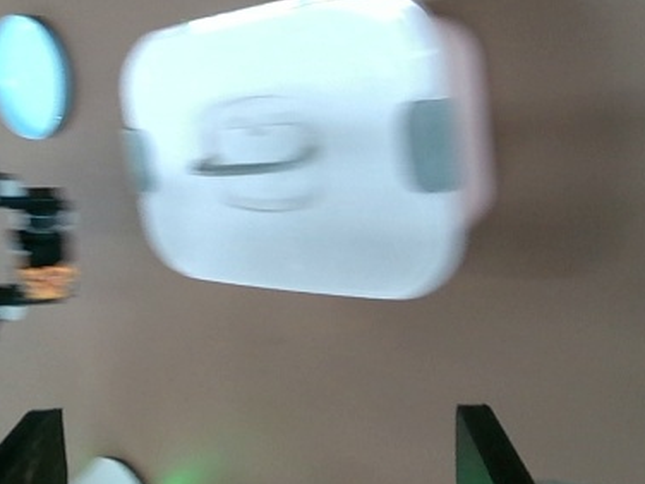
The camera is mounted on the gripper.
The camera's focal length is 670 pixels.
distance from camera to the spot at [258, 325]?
about 0.836 m
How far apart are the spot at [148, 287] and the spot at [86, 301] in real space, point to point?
about 0.165 m
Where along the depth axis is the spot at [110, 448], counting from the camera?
about 1.121 m
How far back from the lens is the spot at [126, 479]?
about 1.094 m
